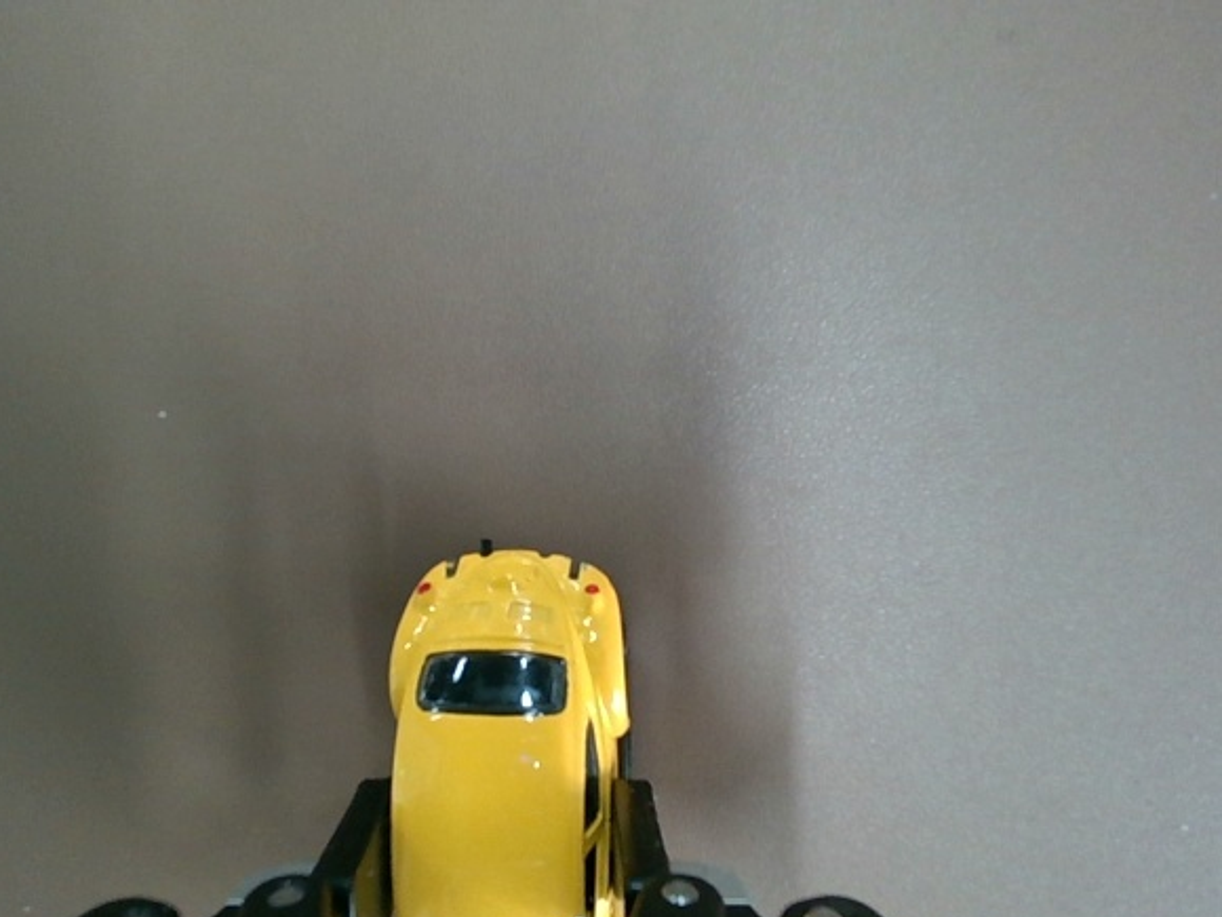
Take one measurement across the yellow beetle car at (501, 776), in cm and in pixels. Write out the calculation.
Real size ≈ 3.9 cm
Opposite edges: (392, 776), (616, 776)
Size in the image = 616 - 392 = 224 px
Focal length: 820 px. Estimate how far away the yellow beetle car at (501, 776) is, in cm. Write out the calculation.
Distance = focal length * real size / size in the image = 820 * 3.9 / 224 = 14.3 cm
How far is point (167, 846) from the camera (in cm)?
17.9
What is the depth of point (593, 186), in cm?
16.0
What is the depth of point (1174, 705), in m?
0.154
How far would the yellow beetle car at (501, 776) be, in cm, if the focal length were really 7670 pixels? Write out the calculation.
Distance = focal length * real size / size in the image = 7670 * 3.9 / 224 = 133.5 cm
